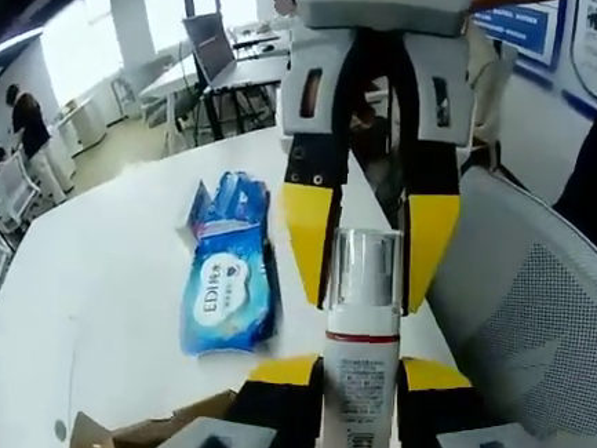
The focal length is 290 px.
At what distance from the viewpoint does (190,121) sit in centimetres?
246.7

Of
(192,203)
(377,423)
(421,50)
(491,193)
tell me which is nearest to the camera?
(377,423)

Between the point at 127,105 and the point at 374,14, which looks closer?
the point at 374,14

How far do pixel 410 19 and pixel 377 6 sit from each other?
1.7 cm

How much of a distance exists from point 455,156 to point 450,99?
26 mm

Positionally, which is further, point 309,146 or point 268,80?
point 268,80

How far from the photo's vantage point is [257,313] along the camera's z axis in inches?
12.70

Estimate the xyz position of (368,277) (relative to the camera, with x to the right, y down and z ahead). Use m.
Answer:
(0.025, 0.020, 0.102)

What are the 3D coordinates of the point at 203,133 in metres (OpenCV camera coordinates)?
(-0.874, -0.788, 2.408)

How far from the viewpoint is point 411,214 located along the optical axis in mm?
101

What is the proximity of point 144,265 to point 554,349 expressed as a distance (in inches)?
22.95

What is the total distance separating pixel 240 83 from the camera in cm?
77.3

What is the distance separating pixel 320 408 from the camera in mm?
88

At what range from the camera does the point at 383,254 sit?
4.07 inches

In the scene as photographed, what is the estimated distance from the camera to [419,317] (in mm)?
302

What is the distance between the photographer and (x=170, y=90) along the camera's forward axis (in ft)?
5.762

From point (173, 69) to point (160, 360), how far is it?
2.563 m

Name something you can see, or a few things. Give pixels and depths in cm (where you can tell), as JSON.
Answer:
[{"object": "clear cap", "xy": [363, 268]}, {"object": "white mesh chair", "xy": [554, 334]}, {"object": "blue wipes pack", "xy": [226, 292], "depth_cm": 34.6}, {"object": "white pump bottle", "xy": [361, 394], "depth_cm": 8.6}]
